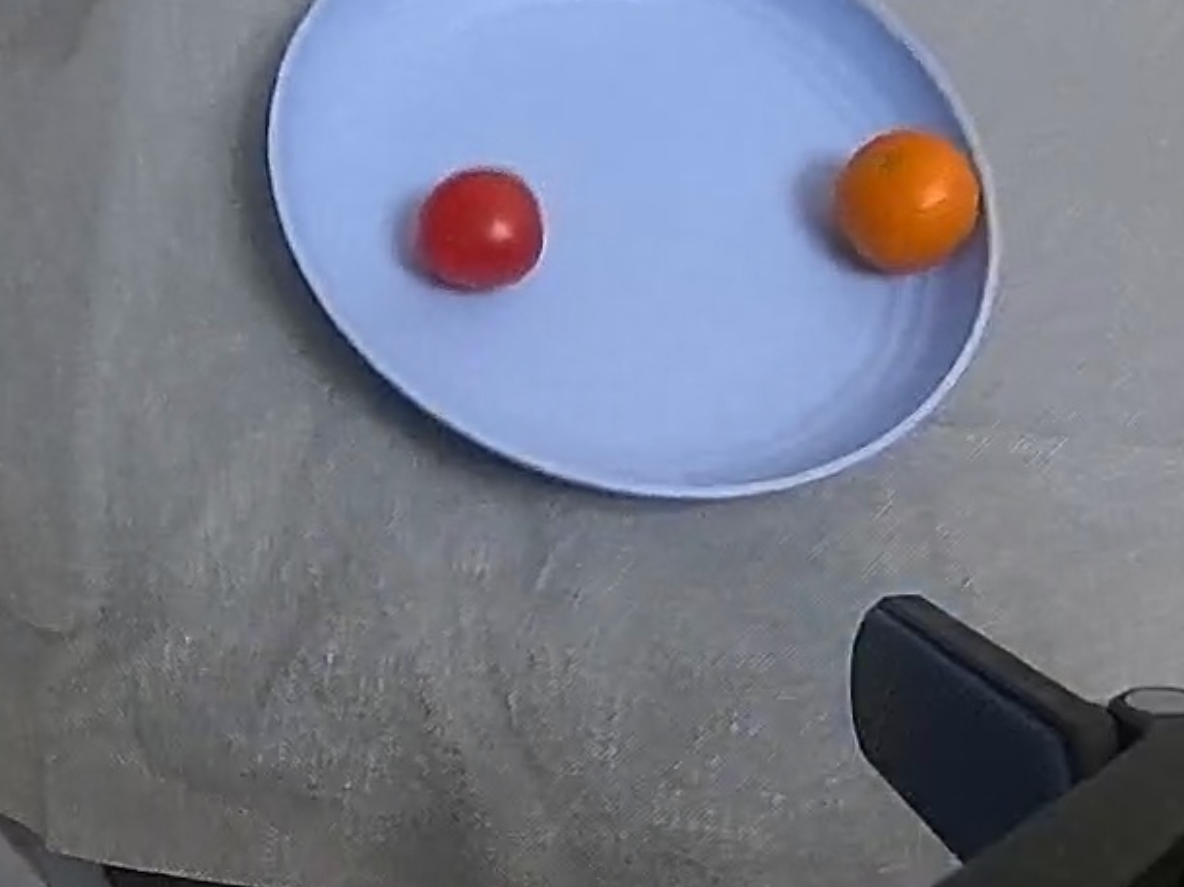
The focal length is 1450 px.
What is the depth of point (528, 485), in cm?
33.6
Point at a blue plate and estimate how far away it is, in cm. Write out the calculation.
Position in the image: (677, 78)
Edge pixels: (276, 88), (988, 302)
Size in pixels = √((988 − 276)² + (302 − 88)²) = 743 px
Real size ≈ 19.3 cm
Depth = focal length × real size / size in pixels = 1450 × 19.3 / 743 = 37.7 cm
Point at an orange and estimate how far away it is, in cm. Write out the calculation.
Position in the image: (902, 200)
Edge pixels: (907, 130), (907, 272)
Size in pixels = 272 − 130 = 142 px
Real size ≈ 3.7 cm
Depth = focal length × real size / size in pixels = 1450 × 3.7 / 142 = 37.8 cm
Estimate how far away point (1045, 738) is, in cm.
9.9
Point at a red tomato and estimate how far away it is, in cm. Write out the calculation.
Position in the image: (483, 227)
Edge pixels: (417, 230), (543, 230)
Size in pixels = 543 − 417 = 126 px
Real size ≈ 3.1 cm
Depth = focal length × real size / size in pixels = 1450 × 3.1 / 126 = 35.7 cm
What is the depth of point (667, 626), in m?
0.322
